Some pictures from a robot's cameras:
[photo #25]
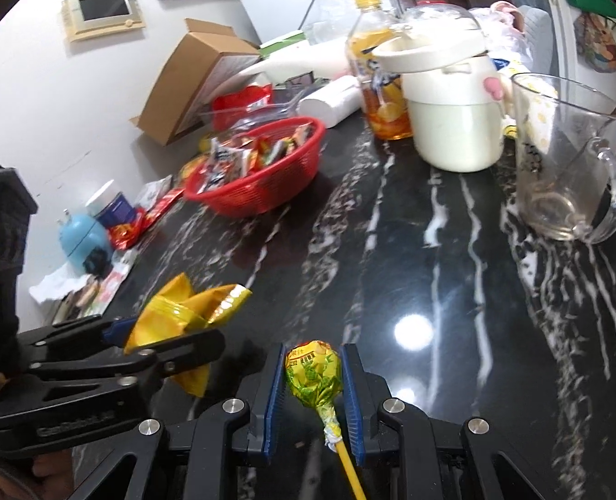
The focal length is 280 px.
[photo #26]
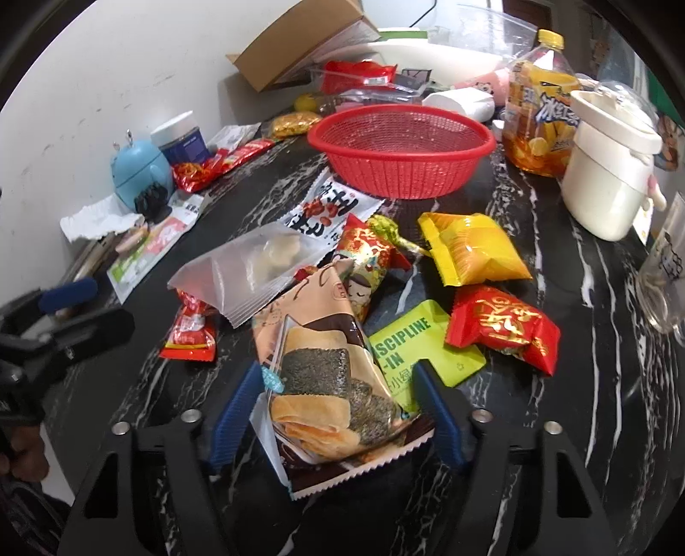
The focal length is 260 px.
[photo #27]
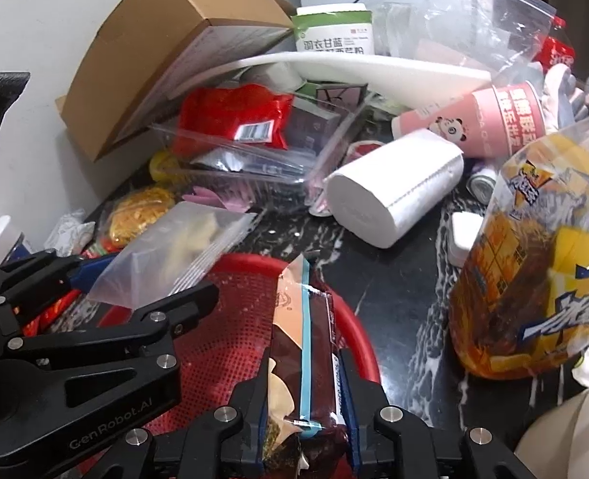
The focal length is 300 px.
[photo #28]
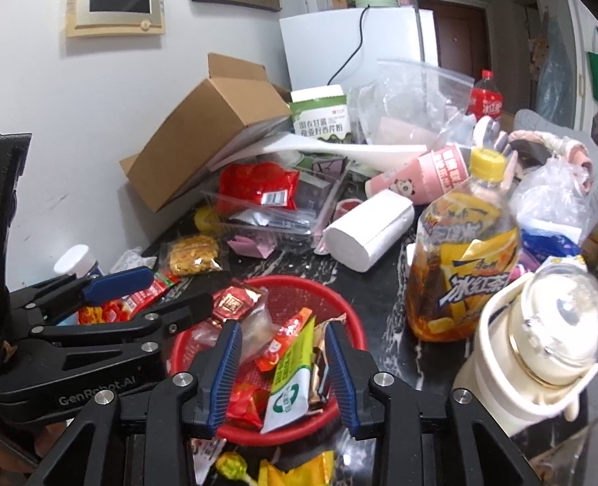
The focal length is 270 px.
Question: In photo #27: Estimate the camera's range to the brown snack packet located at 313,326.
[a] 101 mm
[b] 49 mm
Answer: [a] 101 mm

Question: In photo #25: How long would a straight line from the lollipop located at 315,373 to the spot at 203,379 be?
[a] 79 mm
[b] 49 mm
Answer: [a] 79 mm

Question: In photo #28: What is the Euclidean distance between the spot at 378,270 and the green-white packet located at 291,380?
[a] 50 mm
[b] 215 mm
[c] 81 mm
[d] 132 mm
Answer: [b] 215 mm

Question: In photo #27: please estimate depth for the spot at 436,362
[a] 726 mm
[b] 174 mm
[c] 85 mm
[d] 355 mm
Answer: [b] 174 mm

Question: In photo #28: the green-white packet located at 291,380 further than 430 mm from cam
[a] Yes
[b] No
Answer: [b] No

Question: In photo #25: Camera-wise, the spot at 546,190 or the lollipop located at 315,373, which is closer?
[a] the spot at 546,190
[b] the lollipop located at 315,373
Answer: [b] the lollipop located at 315,373

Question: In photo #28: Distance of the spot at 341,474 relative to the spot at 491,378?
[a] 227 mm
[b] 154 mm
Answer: [b] 154 mm

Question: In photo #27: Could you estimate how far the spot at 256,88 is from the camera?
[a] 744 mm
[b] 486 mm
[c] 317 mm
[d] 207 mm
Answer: [c] 317 mm

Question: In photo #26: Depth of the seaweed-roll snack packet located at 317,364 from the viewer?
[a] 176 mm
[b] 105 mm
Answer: [b] 105 mm

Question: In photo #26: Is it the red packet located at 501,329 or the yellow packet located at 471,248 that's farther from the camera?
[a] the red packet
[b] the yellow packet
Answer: [b] the yellow packet

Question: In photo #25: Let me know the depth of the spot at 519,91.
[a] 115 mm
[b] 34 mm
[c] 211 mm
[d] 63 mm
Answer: [a] 115 mm

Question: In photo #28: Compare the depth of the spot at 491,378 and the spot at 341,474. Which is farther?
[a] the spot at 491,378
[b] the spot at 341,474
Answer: [b] the spot at 341,474

